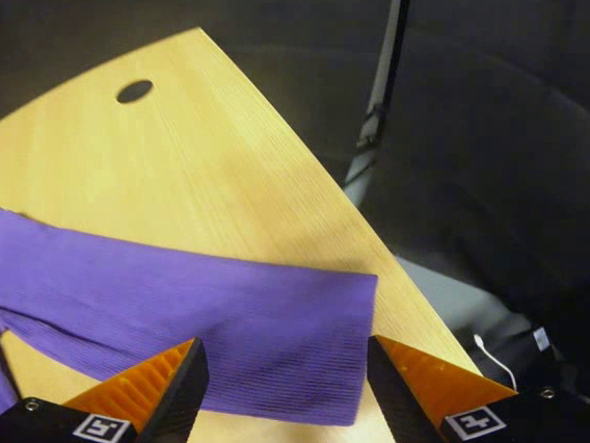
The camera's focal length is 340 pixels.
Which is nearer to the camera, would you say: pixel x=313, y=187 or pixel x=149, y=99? pixel x=313, y=187
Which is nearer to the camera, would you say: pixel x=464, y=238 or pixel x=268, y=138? pixel x=268, y=138
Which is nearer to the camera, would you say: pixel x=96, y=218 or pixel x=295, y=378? pixel x=295, y=378
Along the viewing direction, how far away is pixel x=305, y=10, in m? approximately 0.446 m
